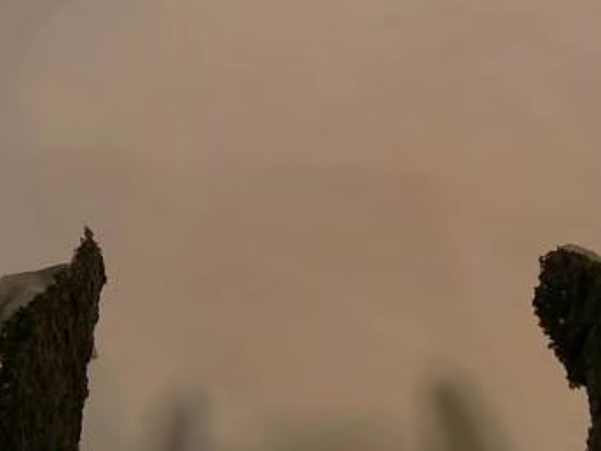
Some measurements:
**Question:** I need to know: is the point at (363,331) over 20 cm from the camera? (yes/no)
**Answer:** No.

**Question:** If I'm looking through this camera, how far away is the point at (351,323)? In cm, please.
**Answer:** ~17.4 cm.

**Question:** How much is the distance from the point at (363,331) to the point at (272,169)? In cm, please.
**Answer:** ~5.1 cm.

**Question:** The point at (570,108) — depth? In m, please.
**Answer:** ~0.185 m.

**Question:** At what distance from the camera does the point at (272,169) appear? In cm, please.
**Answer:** ~19.3 cm.

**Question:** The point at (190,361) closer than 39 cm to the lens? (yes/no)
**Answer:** Yes.

